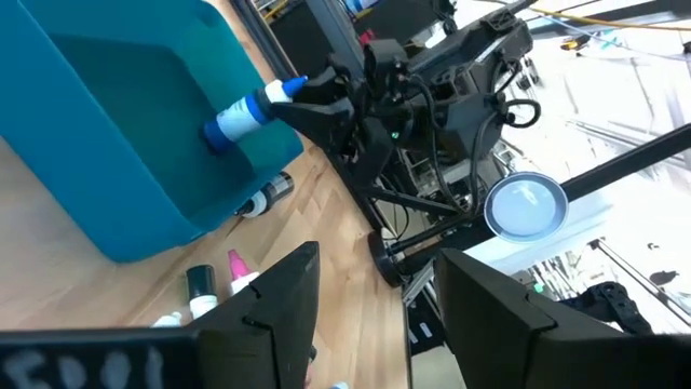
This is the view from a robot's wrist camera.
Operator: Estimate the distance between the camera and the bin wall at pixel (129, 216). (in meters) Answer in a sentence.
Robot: From the viewpoint of this photo, the bin wall at pixel (129, 216) is 0.181 m away.
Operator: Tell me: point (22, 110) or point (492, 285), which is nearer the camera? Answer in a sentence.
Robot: For point (22, 110) versus point (492, 285), closer to the camera is point (492, 285).
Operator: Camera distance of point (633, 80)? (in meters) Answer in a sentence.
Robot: From where the picture was taken, point (633, 80) is about 3.405 m away.
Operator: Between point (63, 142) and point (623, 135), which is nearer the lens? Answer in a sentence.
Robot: Checking point (623, 135) against point (63, 142), the one with less depth is point (63, 142).
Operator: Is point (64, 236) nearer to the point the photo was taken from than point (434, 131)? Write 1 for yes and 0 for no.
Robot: 1
